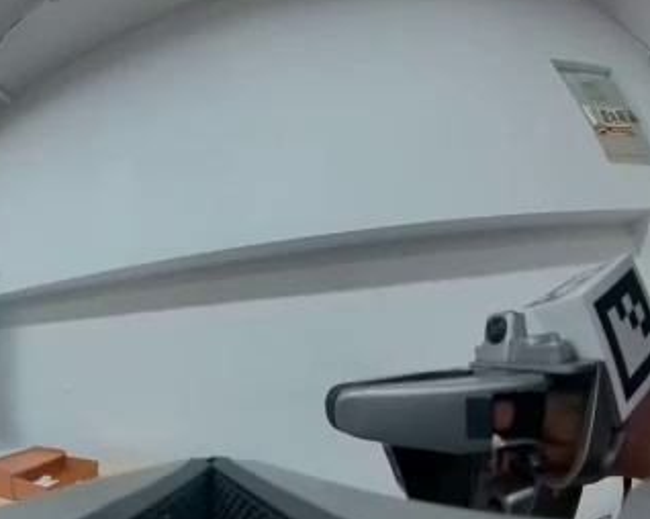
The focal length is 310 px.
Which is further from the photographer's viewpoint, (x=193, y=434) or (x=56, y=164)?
(x=56, y=164)

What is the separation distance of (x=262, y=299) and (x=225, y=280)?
16.5 centimetres

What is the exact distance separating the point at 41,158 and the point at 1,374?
1.28m

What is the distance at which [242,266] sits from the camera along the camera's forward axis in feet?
3.76

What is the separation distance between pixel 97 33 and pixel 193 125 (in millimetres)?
1251

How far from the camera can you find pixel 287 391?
100.0 centimetres

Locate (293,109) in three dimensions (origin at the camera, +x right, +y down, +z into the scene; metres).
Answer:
(-0.097, -0.593, 1.204)

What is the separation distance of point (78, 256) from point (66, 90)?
1258 millimetres

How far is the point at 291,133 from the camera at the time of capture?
3.816 ft

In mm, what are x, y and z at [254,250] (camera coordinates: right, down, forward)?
(-238, -35, 1058)

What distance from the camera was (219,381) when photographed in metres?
1.01

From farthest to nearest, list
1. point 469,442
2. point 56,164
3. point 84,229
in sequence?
point 56,164
point 84,229
point 469,442

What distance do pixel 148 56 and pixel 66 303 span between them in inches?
56.28

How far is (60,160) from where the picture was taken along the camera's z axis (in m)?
1.20

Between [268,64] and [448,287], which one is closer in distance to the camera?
[448,287]

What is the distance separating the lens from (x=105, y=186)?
1125 millimetres

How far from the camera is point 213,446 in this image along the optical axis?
928mm

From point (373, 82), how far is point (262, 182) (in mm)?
619

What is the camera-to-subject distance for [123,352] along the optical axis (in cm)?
103.4

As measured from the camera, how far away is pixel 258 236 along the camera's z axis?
1.02 meters

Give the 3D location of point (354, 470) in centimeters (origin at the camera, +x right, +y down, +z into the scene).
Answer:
(14.2, 68.7, 92.0)

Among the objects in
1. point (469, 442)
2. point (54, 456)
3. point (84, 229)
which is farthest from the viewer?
point (84, 229)

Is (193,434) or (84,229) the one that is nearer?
(193,434)
